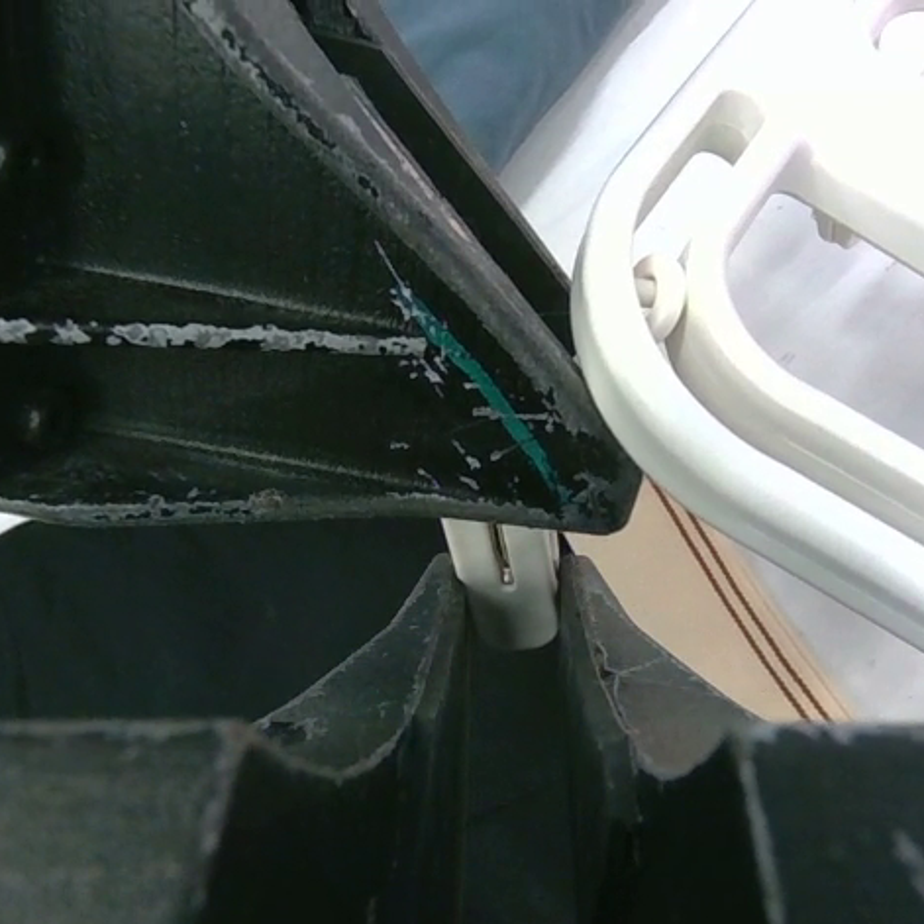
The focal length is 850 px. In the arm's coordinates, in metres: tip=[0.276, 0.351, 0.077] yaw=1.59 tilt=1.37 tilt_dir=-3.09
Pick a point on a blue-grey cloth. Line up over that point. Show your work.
Blue-grey cloth: pixel (501, 50)
Going straight down, the gripper lands at: (514, 569)
Error right in the image ≈ -0.009 m
Error up in the image ≈ 0.183 m
Image right, in the arm's axes = (cos(yaw), sin(yaw)) = (cos(1.59), sin(1.59)) = (-0.019, 1.000)
Image up, in the arm's axes = (-sin(yaw), cos(yaw)) = (-1.000, -0.019)
Move = error right · image right + error up · image up = -0.009 · (-0.019, 1.000) + 0.183 · (-1.000, -0.019) = (-0.183, -0.012) m
Goal = tip + move = (0.276, 0.351) + (-0.183, -0.012) = (0.093, 0.339) m
Distance to move = √((-0.183)² + (-0.012)²) = 0.183 m
Already lined up (within 0.02 m)? 0.183 ≥ 0.02, so no
